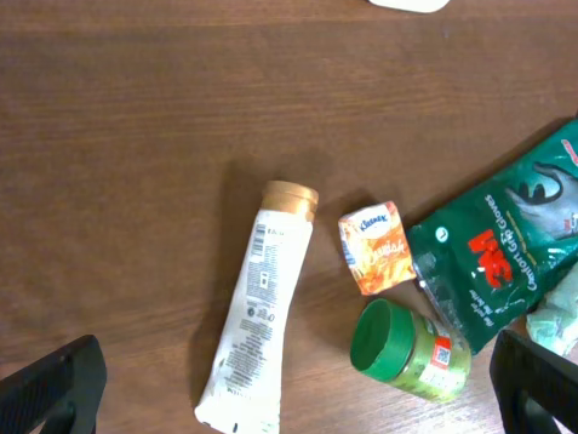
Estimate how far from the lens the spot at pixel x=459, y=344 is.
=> I'd say 12.9 in.
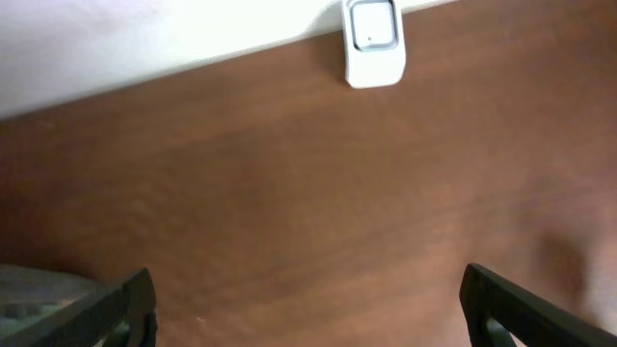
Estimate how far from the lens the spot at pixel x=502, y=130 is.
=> I'd say 20.2 in.
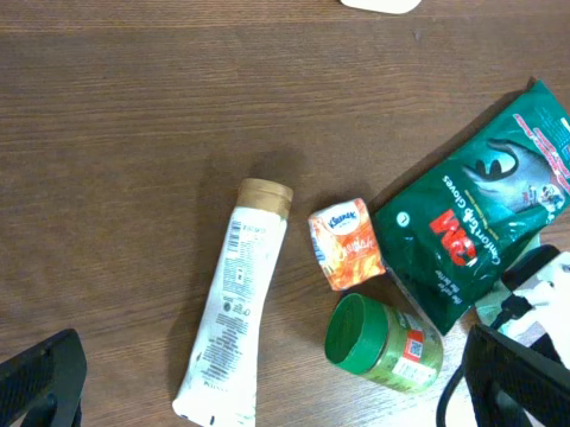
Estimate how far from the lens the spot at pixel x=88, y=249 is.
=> I'd say 12.7 in.
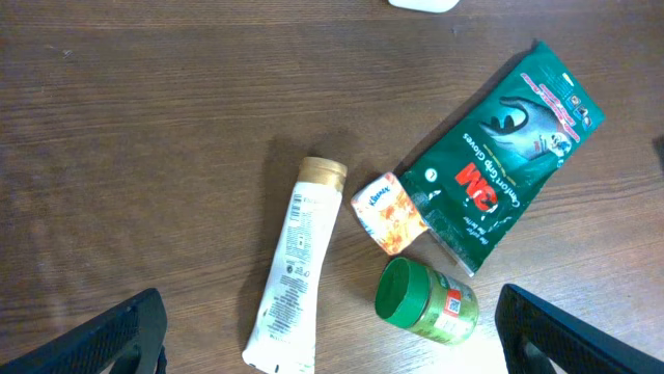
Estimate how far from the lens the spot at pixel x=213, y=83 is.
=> I'd say 13.8 in.
